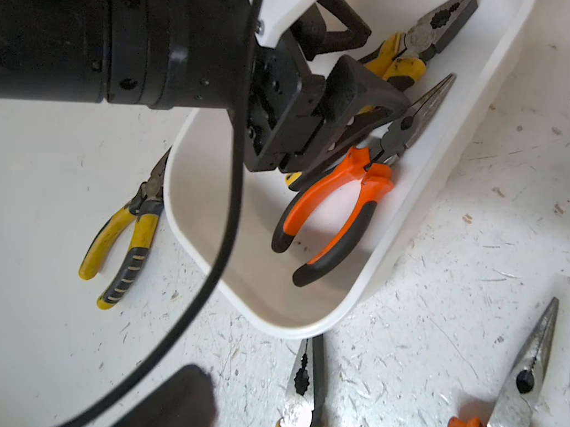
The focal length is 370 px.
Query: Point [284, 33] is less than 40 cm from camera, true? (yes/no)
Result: yes
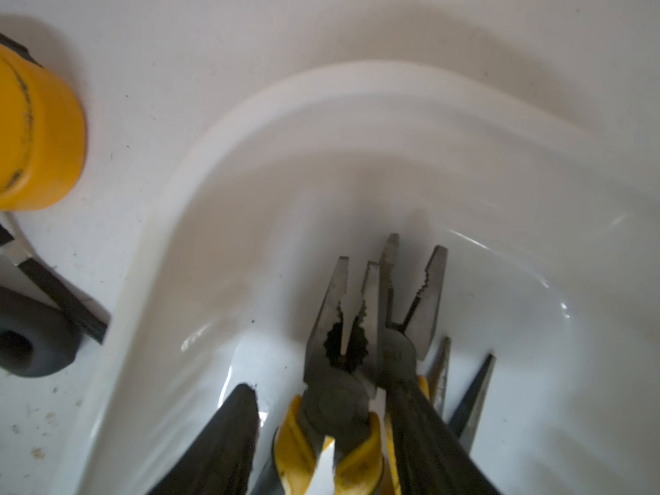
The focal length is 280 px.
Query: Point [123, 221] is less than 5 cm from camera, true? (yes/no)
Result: no
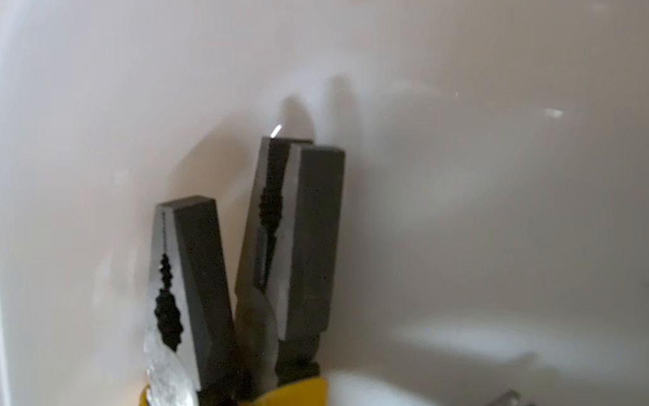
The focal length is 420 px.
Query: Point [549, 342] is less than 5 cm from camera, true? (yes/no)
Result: no
